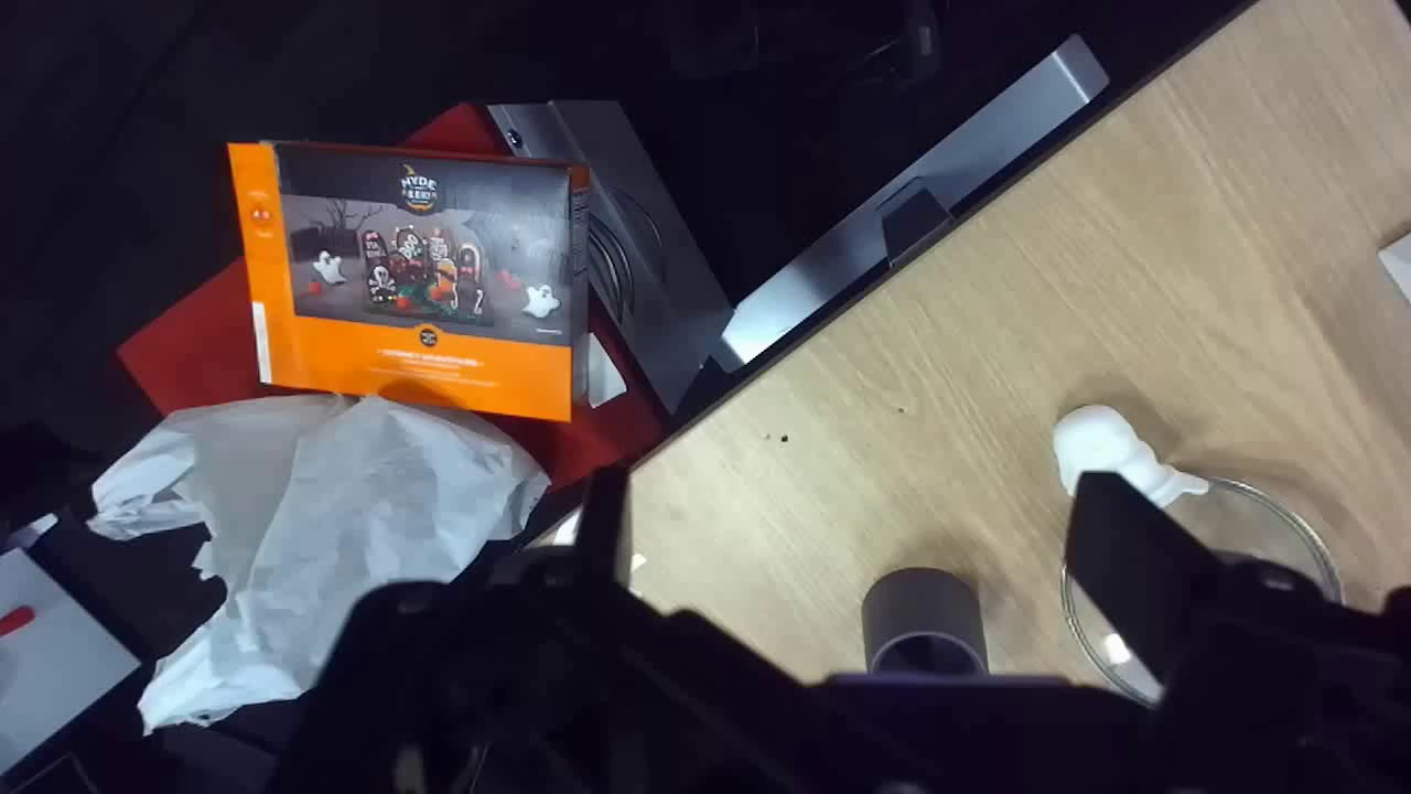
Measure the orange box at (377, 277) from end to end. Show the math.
Actual size ≈ 37.2 cm
Edges: (247, 267), (585, 293)
Size in pixels = √((585 - 247)² + (293 - 267)²) = 339 px
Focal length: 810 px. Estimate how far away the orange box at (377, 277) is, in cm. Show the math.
Depth = focal length × actual size / size in pixels = 810 × 37.2 / 339 = 88.9 cm
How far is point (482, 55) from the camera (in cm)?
134.6
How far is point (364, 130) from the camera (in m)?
1.430
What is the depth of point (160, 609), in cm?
197.6
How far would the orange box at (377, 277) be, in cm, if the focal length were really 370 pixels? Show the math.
Depth = focal length × actual size / size in pixels = 370 × 37.2 / 339 = 40.6 cm
